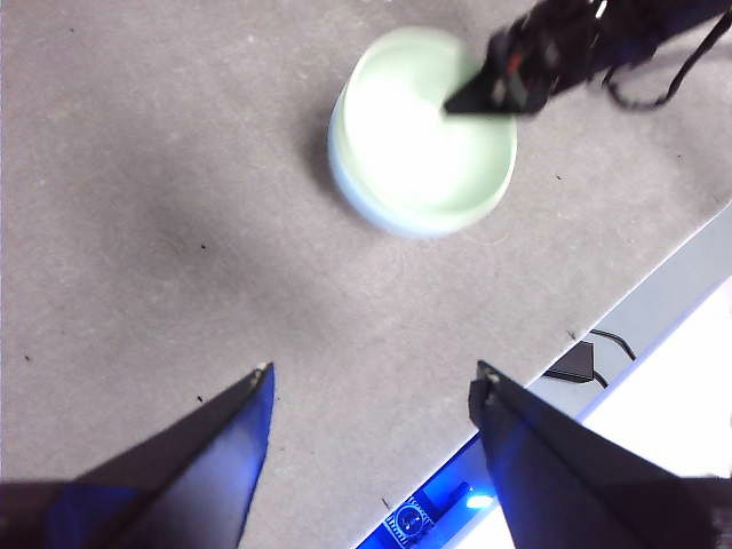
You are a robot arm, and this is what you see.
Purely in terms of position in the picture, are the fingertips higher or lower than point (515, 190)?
In the picture, the fingertips appear lower than point (515, 190).

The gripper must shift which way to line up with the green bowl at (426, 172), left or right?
With respect to the fingers, the green bowl at (426, 172) is located on the right.

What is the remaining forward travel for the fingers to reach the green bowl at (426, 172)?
Depth-wise, along the approach, the green bowl at (426, 172) lies in front of the fingers by 31.2 centimeters.

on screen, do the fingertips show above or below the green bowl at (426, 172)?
In the 2D image, the fingertips are below the green bowl at (426, 172).

